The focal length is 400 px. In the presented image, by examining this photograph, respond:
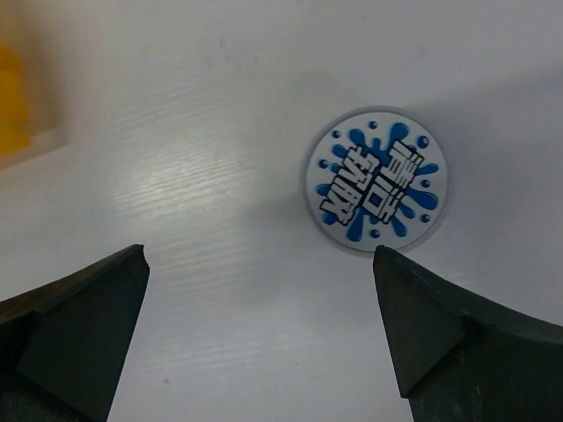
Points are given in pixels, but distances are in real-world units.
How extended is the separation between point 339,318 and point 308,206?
0.105m

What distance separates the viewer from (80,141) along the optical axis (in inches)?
9.47

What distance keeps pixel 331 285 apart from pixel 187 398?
0.122 meters

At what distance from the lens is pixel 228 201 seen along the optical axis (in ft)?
0.783

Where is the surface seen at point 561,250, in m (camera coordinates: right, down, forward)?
(0.161, 0.023, 0.228)

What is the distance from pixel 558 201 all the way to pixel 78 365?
24.7cm

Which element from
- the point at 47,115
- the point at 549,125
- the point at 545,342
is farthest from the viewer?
the point at 47,115

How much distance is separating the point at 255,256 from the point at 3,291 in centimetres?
17.3

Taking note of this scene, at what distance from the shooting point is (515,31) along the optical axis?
0.214m

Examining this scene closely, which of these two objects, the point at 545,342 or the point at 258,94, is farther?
the point at 258,94

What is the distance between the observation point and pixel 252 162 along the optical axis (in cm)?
23.4

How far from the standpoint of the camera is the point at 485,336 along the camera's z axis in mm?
72

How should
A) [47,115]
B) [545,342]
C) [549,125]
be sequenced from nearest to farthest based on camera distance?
[545,342] → [549,125] → [47,115]

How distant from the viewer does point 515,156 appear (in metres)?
0.223

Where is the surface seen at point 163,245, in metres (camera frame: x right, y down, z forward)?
(-0.074, 0.022, 0.246)

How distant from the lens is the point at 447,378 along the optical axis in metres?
0.087

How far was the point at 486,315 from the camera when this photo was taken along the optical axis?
0.084m

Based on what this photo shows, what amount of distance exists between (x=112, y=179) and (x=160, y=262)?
0.060 meters

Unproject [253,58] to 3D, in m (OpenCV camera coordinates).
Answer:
(-0.016, -0.088, 0.226)

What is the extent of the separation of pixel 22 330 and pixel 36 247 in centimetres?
20.7

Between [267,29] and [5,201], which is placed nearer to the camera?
[267,29]

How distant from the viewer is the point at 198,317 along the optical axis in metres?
0.250
